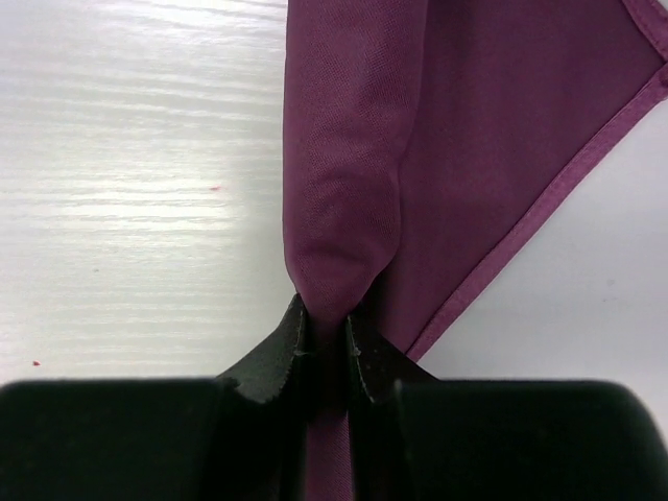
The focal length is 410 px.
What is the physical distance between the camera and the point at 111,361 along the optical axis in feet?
0.503

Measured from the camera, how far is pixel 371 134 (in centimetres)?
12.4

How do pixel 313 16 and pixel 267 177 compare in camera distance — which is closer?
pixel 313 16

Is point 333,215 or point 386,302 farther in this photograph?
point 386,302

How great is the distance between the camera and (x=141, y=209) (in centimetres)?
13.7

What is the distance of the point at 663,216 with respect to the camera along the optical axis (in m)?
0.154

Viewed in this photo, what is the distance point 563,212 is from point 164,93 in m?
0.144

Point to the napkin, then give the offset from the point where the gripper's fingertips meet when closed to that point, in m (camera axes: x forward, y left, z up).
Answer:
(470, 125), offset (-0.013, -0.048, 0.063)

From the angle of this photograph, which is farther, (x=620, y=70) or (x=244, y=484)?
(x=620, y=70)

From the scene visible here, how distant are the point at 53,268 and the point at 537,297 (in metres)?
0.180

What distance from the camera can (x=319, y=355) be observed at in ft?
0.390

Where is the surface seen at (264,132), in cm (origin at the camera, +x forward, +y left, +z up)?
(13.3, 2.2, 3.9)

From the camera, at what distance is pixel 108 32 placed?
0.121m

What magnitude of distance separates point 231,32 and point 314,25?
0.087ft

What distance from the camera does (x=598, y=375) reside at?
175 millimetres

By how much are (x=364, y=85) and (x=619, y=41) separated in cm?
8.8

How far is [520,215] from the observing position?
148 millimetres

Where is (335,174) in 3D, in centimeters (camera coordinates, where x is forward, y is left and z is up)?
(12.3, -0.1, 2.3)
